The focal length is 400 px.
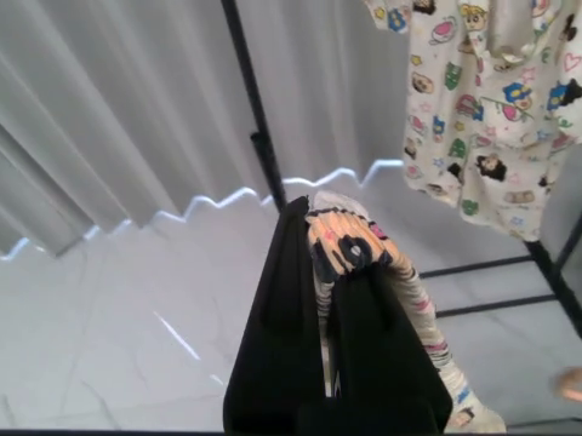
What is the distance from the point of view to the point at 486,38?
2.091 ft

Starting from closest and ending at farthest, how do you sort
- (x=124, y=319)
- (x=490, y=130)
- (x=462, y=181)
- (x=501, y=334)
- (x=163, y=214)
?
(x=490, y=130), (x=462, y=181), (x=501, y=334), (x=124, y=319), (x=163, y=214)

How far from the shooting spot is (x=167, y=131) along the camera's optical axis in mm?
1374

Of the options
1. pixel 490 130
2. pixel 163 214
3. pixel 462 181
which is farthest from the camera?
pixel 163 214

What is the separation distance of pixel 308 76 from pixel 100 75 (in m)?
0.65

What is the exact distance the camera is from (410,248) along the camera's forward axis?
1.34 meters

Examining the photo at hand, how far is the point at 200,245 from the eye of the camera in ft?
4.96

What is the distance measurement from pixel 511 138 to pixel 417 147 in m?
0.24

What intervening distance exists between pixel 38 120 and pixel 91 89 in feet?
0.74

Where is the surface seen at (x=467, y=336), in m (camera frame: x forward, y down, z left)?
(1.132, 0.340, -0.506)

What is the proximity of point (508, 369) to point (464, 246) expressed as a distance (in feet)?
1.33

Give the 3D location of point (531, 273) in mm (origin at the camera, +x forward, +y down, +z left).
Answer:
(1213, 169, -736)

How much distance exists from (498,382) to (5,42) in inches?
64.71

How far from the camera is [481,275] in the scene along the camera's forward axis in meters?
1.24

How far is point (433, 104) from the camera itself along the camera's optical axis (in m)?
0.79

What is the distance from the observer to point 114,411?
1.16 metres

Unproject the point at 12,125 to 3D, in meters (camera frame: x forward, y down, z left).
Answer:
(1.244, -0.304, 0.911)

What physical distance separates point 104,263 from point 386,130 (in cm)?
120.9

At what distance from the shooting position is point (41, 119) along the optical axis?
1248 mm

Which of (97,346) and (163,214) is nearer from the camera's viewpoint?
(97,346)

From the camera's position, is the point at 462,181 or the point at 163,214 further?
the point at 163,214

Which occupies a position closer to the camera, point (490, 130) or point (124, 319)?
point (490, 130)

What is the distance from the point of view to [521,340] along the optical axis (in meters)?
1.10
